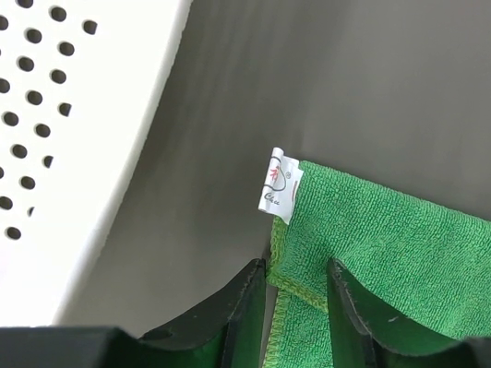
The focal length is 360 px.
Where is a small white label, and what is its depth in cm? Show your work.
Location: (281, 184)
Opposite edges: (274, 215), (288, 157)
Size in pixels = √((288 - 274)² + (215 - 157)²) = 60 px
Physical size ≈ 2.5 cm
Distance = focal length × physical size / size in pixels = 360 × 2.5 / 60 = 15.0 cm
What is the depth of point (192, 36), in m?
0.140
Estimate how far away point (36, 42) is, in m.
0.134
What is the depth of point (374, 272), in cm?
15.8
